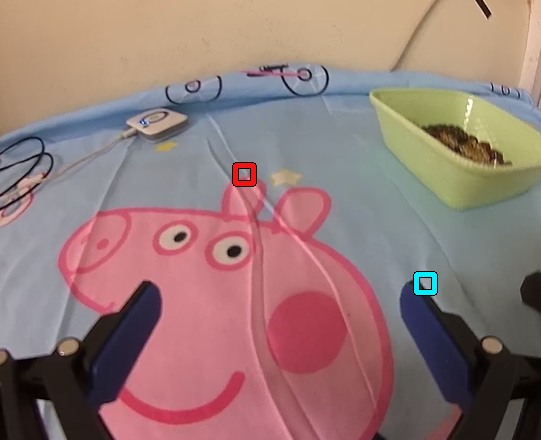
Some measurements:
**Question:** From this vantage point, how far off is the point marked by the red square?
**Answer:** Approx. 256 mm.

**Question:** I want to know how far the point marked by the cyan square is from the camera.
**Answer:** Approx. 159 mm.

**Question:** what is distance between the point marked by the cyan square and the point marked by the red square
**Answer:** Approx. 173 mm.

